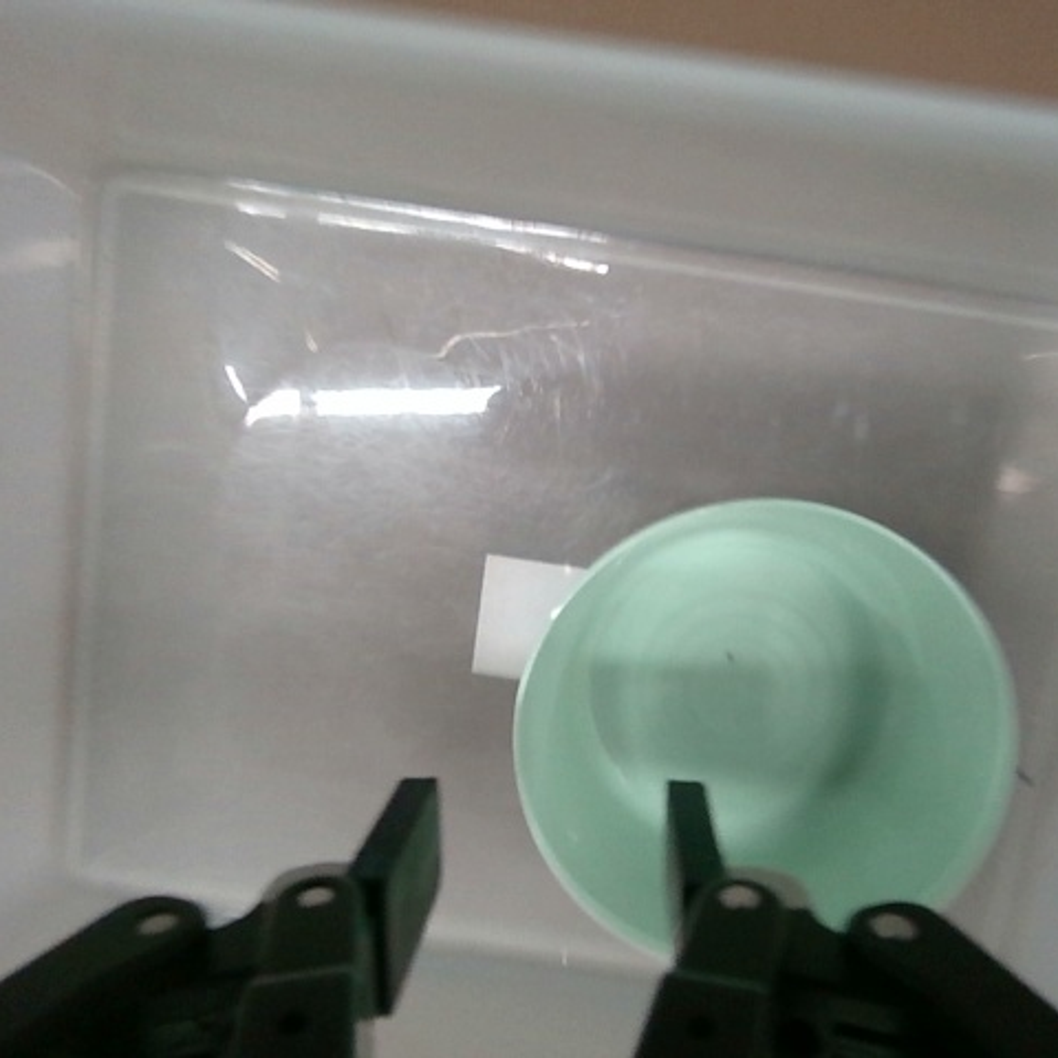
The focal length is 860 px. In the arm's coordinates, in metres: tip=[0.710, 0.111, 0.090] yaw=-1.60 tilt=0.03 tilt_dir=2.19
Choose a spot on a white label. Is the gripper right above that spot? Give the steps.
White label: at (521, 622)
Where the gripper would land: (571, 736)
Error right in the image ≈ -0.015 m
Error up in the image ≈ 0.029 m
Image right, in the arm's axes = (cos(yaw), sin(yaw)) = (cos(-1.60), sin(-1.60)) = (-0.029, -1.000)
Image up, in the arm's axes = (-sin(yaw), cos(yaw)) = (1.000, -0.029)
Move = error right × image right + error up × image up = -0.015 × (-0.029, -1.000) + 0.029 × (1.000, -0.029) = (0.029, 0.014) m
Target = tip + move = (0.710, 0.111) + (0.029, 0.014) = (0.739, 0.125) m
Distance to move = √(0.029² + 0.014²) = 0.032 m
Lined up (within 0.02 m)? 0.032 ≥ 0.02, so no
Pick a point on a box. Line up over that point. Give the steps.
Box: at (616, 133)
Where the gripper would land: (571, 736)
Error right in the image ≈ 0.015 m
Error up in the image ≈ 0.138 m
Image right, in the arm's axes = (cos(yaw), sin(yaw)) = (cos(-1.60), sin(-1.60)) = (-0.029, -1.000)
Image up, in the arm's axes = (-sin(yaw), cos(yaw)) = (1.000, -0.029)
Move = error right × image right + error up × image up = 0.015 × (-0.029, -1.000) + 0.138 × (1.000, -0.029) = (0.138, -0.019) m
Target = tip + move = (0.710, 0.111) + (0.138, -0.019) = (0.848, 0.092) m
Distance to move = √(0.138² + (-0.019)²) = 0.139 m
Already lined up (within 0.02 m)? 0.139 ≥ 0.02, so no
